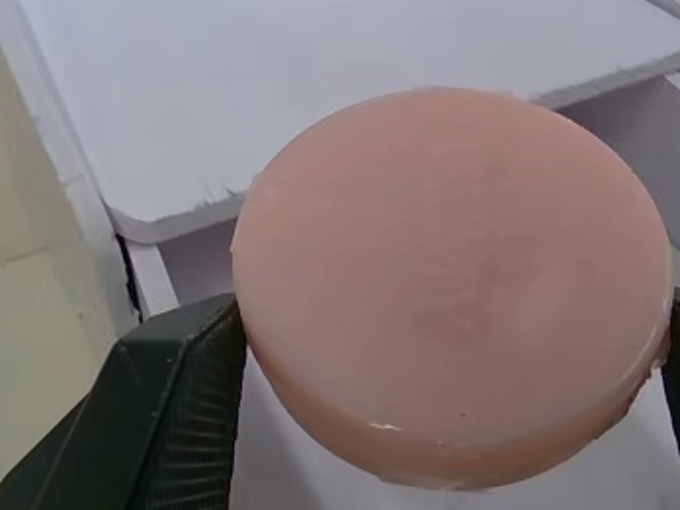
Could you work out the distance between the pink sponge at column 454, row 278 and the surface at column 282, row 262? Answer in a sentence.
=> The straight-line distance between the pink sponge at column 454, row 278 and the surface at column 282, row 262 is 21 millimetres.
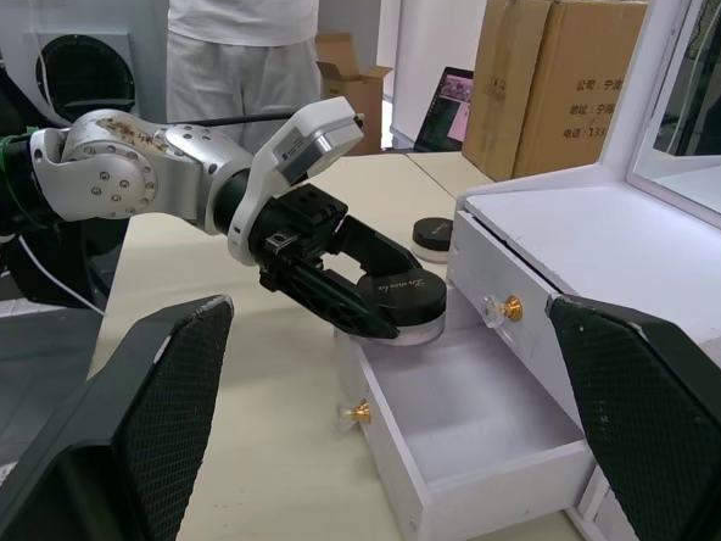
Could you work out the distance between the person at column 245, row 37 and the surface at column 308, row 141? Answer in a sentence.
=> The straight-line distance between the person at column 245, row 37 and the surface at column 308, row 141 is 918 millimetres.
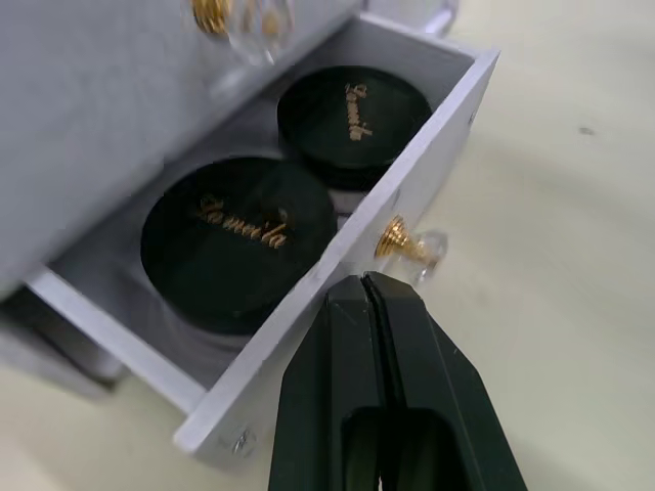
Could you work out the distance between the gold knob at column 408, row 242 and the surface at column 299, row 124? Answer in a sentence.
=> The straight-line distance between the gold knob at column 408, row 242 and the surface at column 299, row 124 is 53 millimetres.
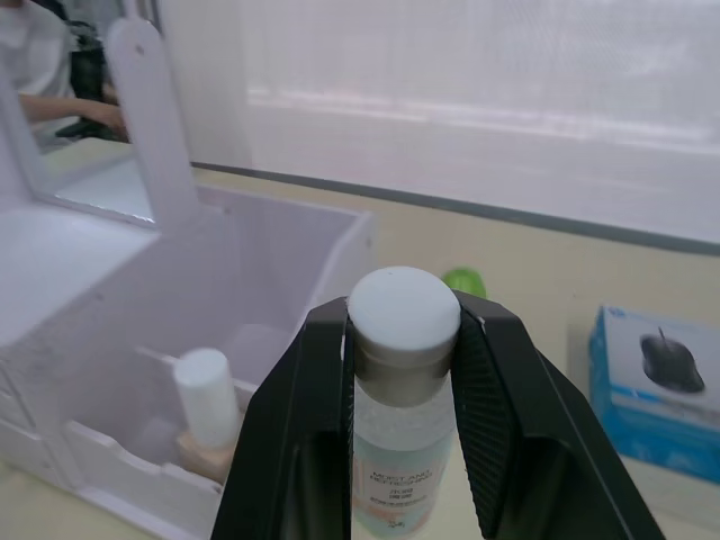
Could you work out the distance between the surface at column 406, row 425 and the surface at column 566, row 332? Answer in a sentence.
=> The straight-line distance between the surface at column 406, row 425 and the surface at column 566, row 332 is 369 millimetres.
